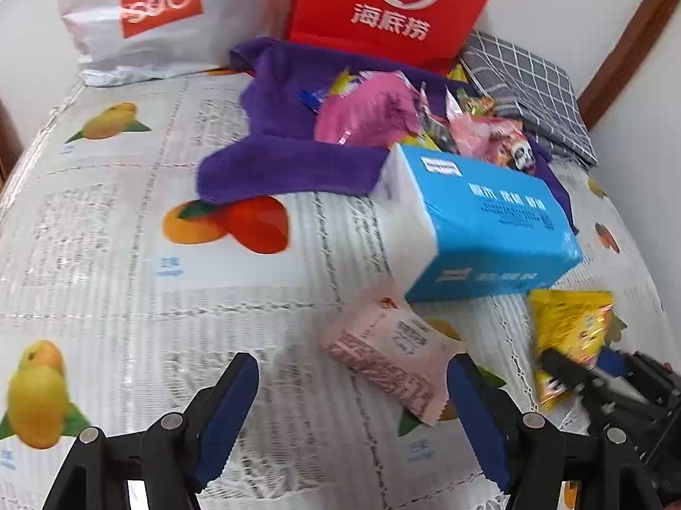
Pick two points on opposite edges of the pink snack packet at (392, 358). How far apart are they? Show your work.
Physical size ≈ 4.3 cm
Edges: (374, 384), (422, 319)
Size in pixels = √((422 - 374)² + (384 - 319)²) = 81 px
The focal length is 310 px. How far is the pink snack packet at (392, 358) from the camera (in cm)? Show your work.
Distance from the camera = focal length · physical size / size in pixels = 310 · 4.3 / 81 = 16.5 cm
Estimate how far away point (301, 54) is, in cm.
29.5
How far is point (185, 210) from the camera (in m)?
0.182
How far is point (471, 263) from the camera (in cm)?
17.1
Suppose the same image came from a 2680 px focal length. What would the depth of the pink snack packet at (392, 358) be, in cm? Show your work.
Distance from the camera = focal length · physical size / size in pixels = 2680 · 4.3 / 81 = 142.3 cm
